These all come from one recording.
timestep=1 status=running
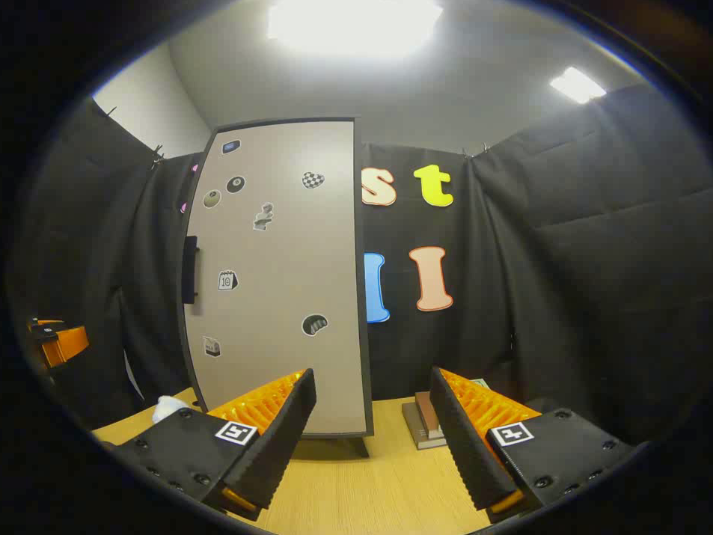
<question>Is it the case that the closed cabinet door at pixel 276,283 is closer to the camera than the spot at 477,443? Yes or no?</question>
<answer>No</answer>
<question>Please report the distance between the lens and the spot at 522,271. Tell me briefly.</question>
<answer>713 millimeters or so.</answer>
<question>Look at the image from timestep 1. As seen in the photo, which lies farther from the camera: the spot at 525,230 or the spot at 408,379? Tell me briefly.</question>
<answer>The spot at 408,379.</answer>
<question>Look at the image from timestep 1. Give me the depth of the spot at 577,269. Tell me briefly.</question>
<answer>Its depth is about 503 millimeters.</answer>
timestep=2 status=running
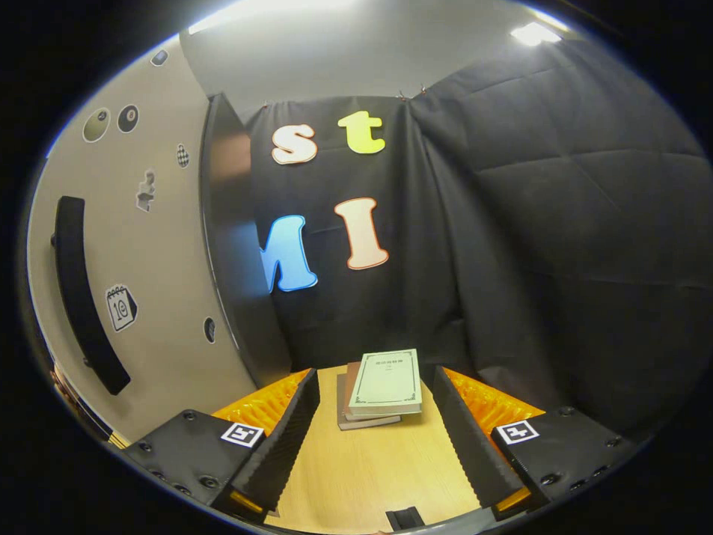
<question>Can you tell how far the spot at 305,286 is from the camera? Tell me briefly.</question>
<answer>858 millimeters from the camera.</answer>
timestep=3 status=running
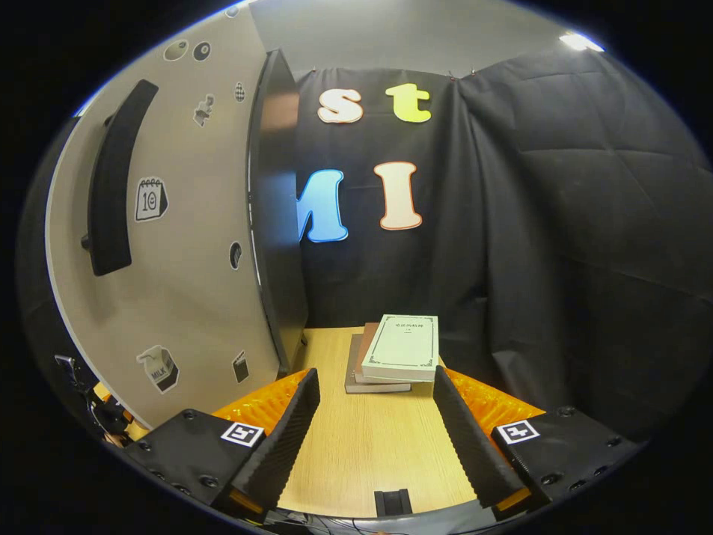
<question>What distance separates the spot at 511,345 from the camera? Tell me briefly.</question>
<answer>622 millimeters, roughly.</answer>
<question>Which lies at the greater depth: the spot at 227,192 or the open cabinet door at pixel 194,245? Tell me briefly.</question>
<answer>The spot at 227,192 sits farther back.</answer>
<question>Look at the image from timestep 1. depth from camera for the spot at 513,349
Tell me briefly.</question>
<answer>The spot at 513,349 sits about 708 millimeters away.</answer>
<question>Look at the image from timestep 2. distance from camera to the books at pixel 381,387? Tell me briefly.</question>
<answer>About 474 millimeters.</answer>
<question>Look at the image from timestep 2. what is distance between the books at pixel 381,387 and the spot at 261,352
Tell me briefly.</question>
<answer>That's roughly 280 millimeters.</answer>
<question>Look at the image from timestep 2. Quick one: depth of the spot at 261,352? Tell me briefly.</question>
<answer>461 millimeters.</answer>
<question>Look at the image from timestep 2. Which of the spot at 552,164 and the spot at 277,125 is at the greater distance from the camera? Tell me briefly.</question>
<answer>The farther one is the spot at 277,125.</answer>
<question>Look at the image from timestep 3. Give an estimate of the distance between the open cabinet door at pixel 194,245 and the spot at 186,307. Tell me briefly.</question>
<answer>Somewhere around 75 millimeters.</answer>
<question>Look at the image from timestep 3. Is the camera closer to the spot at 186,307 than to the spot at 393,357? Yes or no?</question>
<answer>Yes</answer>
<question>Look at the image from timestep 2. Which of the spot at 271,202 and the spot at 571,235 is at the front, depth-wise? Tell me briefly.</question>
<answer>The spot at 571,235 is closest.</answer>
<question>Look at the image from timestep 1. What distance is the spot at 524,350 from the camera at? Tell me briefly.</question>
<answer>The spot at 524,350 sits about 648 millimeters away.</answer>
